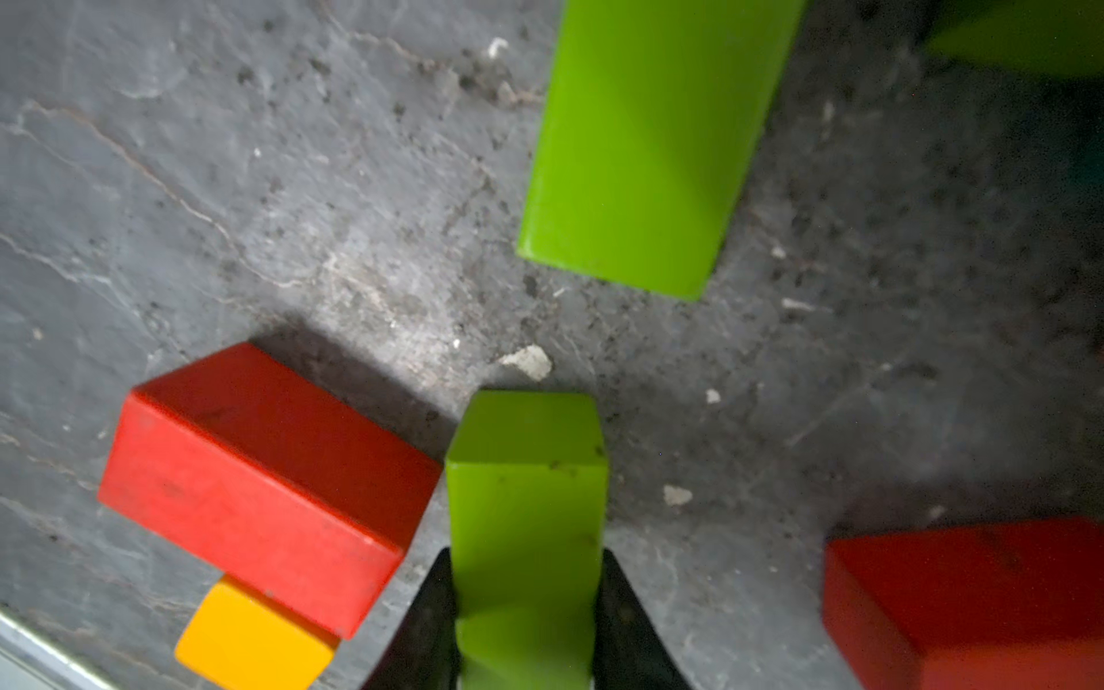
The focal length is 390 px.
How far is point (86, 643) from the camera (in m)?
0.137
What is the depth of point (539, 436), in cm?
7.8
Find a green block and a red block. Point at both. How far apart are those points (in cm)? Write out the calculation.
Green block: pixel (525, 472), depth: about 7.0 cm
Red block: pixel (263, 478), depth: about 7.5 cm
Offset across the image: about 5.1 cm
Depth offset = 7.5 - 7.0 = 0.5 cm
Distance = sqrt(offset across the image^2 + depth offset^2) = sqrt(5.1^2 + 0.5^2) = 5.1 cm
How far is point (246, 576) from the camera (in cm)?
8.2
